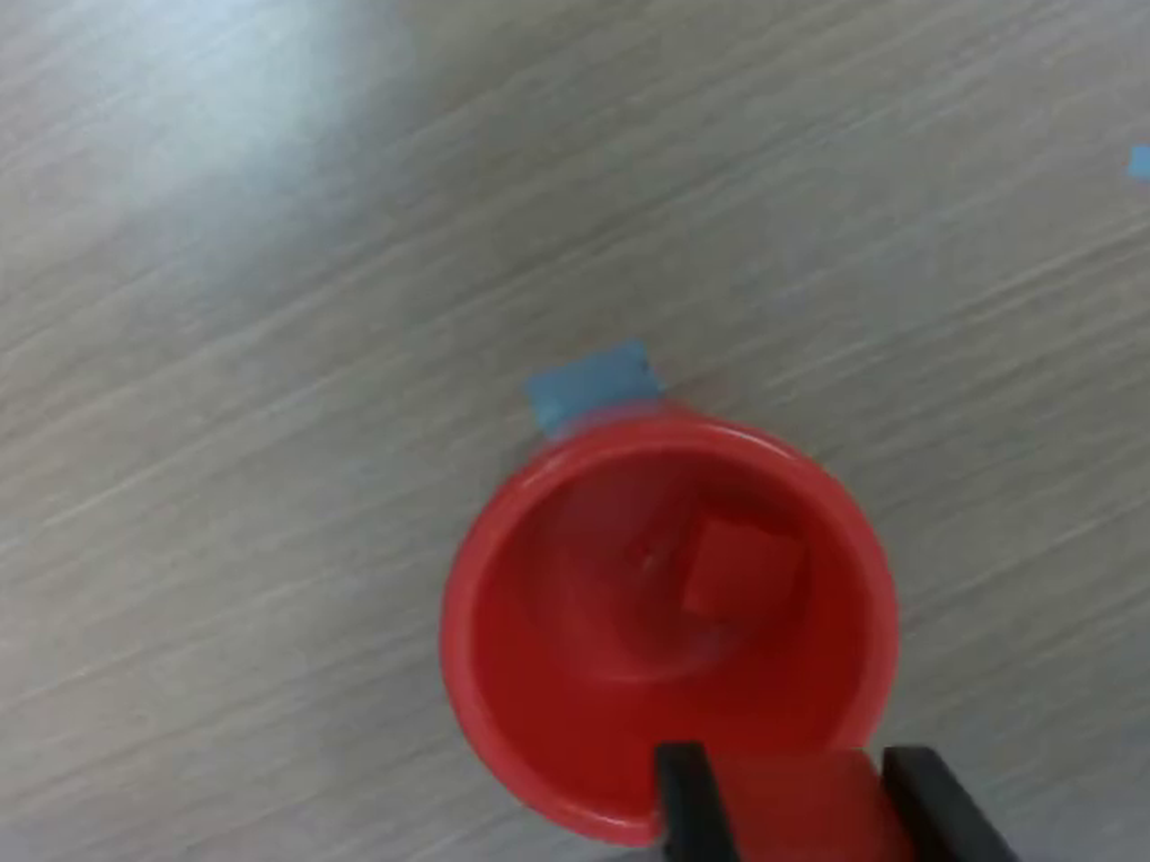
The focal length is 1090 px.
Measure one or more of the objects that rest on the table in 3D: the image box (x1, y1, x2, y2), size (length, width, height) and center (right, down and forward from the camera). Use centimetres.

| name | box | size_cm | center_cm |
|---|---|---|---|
| red cup | [440, 408, 898, 846] | [9.2, 8.8, 7.5] | [1.8, 3.4, 26.4] |

